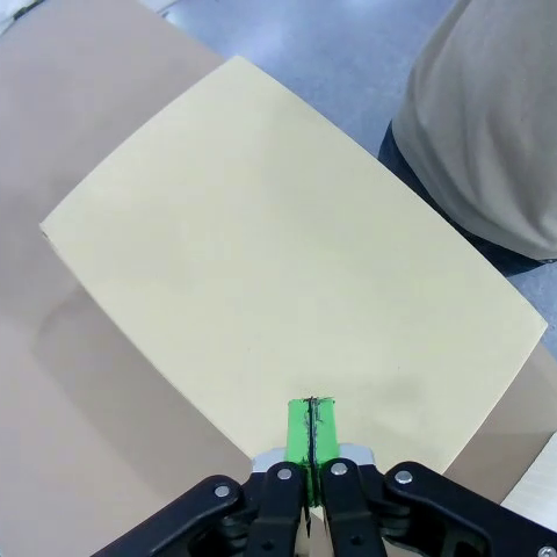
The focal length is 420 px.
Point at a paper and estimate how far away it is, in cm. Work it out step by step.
Location: (263, 260)
Opposite edges: (190, 400), (399, 182)
Span in pixels = √((399 - 190)² + (400 - 182)²) = 302 px
Physical span ≈ 21.1 cm
Depth = focal length · physical span / span in pixels = 420 · 21.1 / 302 = 29.3 cm
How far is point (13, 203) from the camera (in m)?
0.390
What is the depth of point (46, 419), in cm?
34.5
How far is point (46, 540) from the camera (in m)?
0.315
